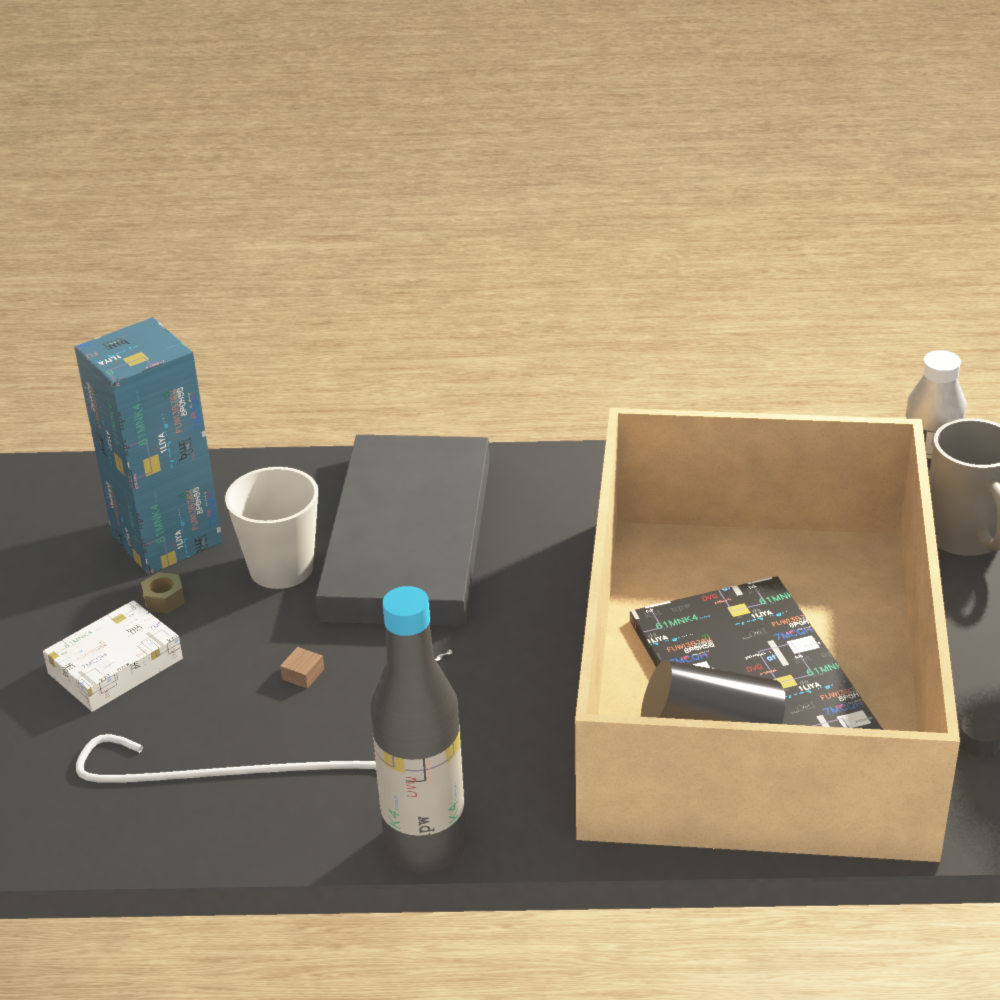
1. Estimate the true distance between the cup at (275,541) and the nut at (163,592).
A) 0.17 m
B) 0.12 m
B
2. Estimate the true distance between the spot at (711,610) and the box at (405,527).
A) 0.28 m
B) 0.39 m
A
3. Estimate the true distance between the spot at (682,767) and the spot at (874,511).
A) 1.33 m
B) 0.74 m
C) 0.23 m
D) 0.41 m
D
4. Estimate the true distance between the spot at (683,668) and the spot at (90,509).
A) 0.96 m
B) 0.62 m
B
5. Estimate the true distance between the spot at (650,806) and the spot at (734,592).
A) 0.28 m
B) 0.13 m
A
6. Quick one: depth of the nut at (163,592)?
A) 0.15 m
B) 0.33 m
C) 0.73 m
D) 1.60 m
D
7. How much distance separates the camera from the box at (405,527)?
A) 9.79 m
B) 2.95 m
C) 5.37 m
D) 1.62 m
D
